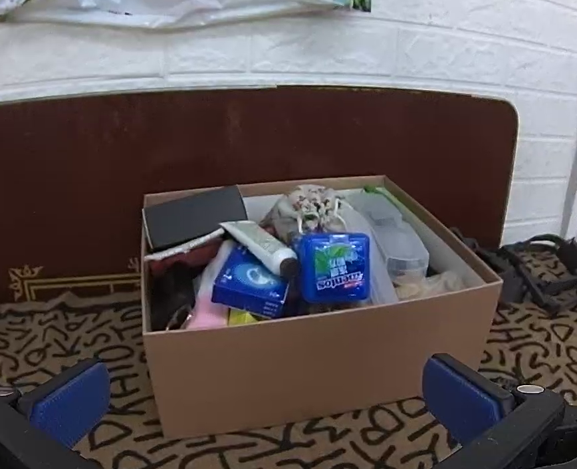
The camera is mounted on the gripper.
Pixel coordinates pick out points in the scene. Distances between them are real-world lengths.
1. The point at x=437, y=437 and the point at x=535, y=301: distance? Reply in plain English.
The 3D distance between the point at x=437, y=437 and the point at x=535, y=301 comes to 0.283m.
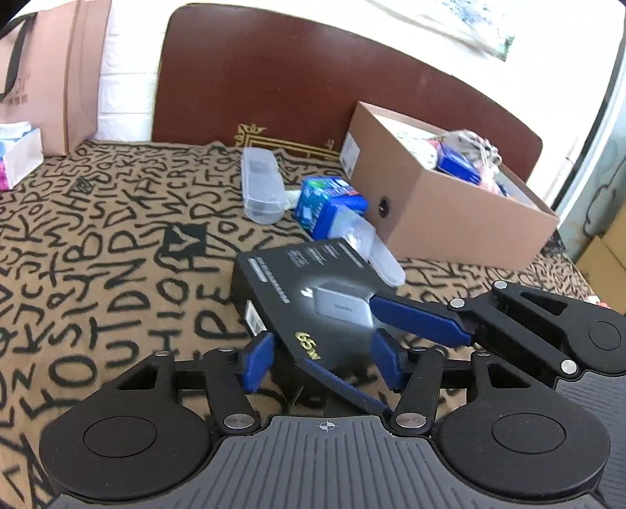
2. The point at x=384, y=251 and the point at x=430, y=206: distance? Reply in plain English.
The 3D distance between the point at x=384, y=251 and the point at x=430, y=206 comes to 0.072m.
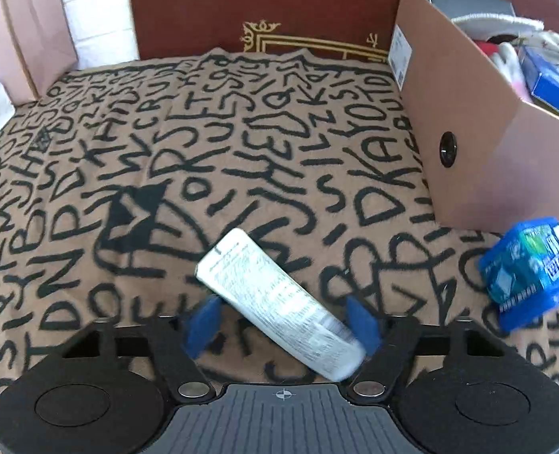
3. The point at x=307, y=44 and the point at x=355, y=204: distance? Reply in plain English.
The 3D distance between the point at x=307, y=44 and the point at x=355, y=204 comes to 0.258m.
